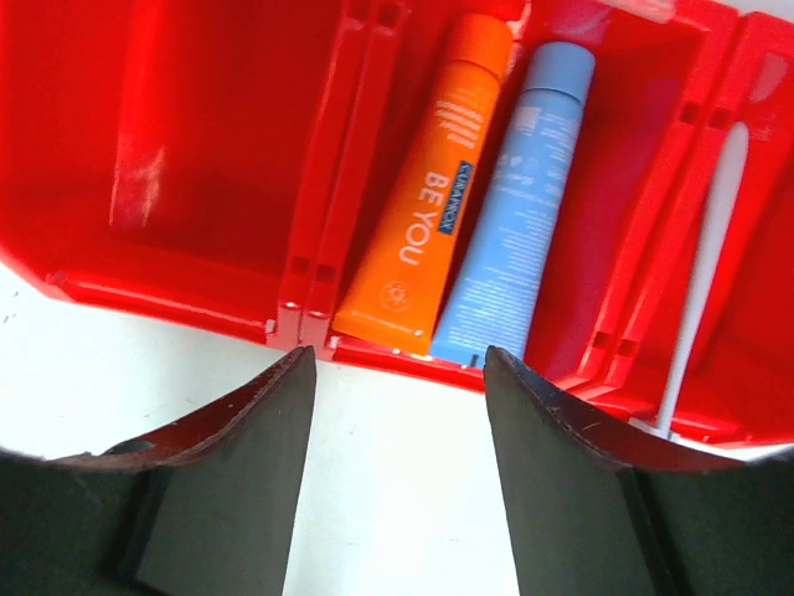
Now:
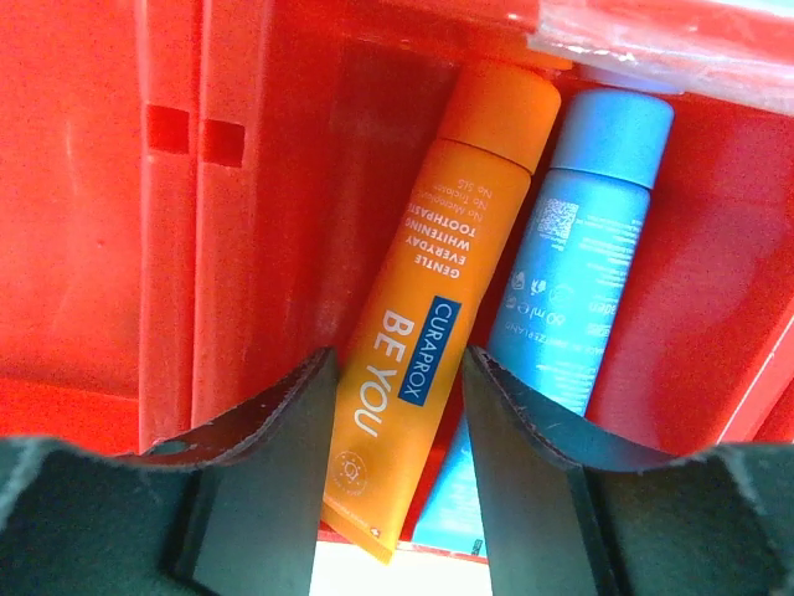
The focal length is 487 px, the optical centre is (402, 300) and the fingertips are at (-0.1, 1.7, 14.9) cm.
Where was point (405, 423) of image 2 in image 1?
[441, 249]
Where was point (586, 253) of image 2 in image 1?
[545, 138]
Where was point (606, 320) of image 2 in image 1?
[557, 184]
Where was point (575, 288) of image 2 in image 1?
[539, 160]
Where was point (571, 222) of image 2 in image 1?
[536, 119]
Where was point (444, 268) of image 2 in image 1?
[466, 142]
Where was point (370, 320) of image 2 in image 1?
[411, 179]
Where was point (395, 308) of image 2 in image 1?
[435, 169]
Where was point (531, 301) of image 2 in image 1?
[512, 169]
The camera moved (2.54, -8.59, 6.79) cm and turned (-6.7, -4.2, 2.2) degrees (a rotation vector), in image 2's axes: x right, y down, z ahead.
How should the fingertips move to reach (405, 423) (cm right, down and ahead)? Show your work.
Same point in image 1: (441, 249)
Lens distortion: small
Corrected for the turn = (441, 249) rotated by (6.7, 4.2, -2.2) degrees = (475, 188)
Disparity in y = 188 - 423 = -235 px
Pixels from centre = 188 - 300 = -112 px
Depth = (focal length × move down - pixels from centre × move ahead) / disparity = (487 × (-8.59) - (-112) × 6.79) / (-235) = (-4183.33 - (-760.48)) / (-235) = -3422.85 / (-235) = 14.6 cm
Right of the camera = (x - centre x) × depth / focal length = (405 - 402) × 14.6 / 487 = 0.1 cm
Down from the camera = (y - centre y) × depth / focal length = (423 - 300) × 14.6 / 487 = 3.7 cm
From the fingertips = (right, down, depth) - fingertips = (0.1, 3.7, 14.6) - (-0.1, 1.7, 14.9) = (0.2, 2.0, -0.3) cm
Between the fingers? yes
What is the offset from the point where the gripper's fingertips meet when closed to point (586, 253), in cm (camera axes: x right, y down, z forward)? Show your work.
Same point in image 1: (545, 138)
Lens distortion: small
Corrected for the turn = (545, 138) rotated by (6.7, 4.2, -2.2) degrees = (585, 60)
Disparity in y = 60 - 253 = -193 px
Pixels from centre = 60 - 300 = -240 px
Depth = (focal length × move down - pixels from centre × move ahead) / disparity = (487 × (-8.59) - (-240) × 6.79) / (-193) = (-4183.33 - (-1629.6)) / (-193) = -2553.73 / (-193) = 13.2 cm
Right of the camera = (x - centre x) × depth / focal length = (586 - 402) × 13.2 / 487 = 5.0 cm
Down from the camera = (y - centre y) × depth / focal length = (253 - 300) × 13.2 / 487 = -1.3 cm
From the fingertips = (right, down, depth) - fingertips = (5.0, -1.3, 13.2) - (-0.1, 1.7, 14.9) = (5.1, -3.0, -1.7) cm
Between the fingers? no
